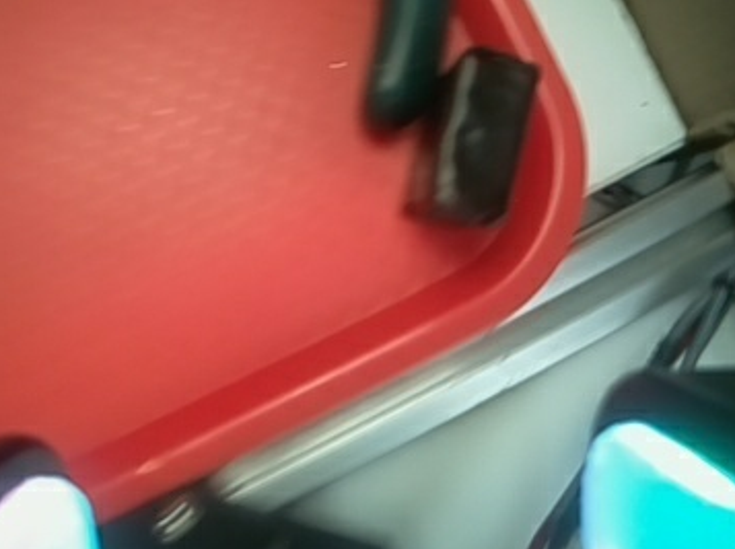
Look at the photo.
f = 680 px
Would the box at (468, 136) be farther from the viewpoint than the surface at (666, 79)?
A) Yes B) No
B
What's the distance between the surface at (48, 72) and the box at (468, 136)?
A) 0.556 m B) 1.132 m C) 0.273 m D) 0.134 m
D
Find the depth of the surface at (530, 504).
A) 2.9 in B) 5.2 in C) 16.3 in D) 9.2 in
D
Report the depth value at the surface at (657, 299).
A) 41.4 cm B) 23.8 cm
B
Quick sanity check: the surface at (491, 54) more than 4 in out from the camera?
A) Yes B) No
A
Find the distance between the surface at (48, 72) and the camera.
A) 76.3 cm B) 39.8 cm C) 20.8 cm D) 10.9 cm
C
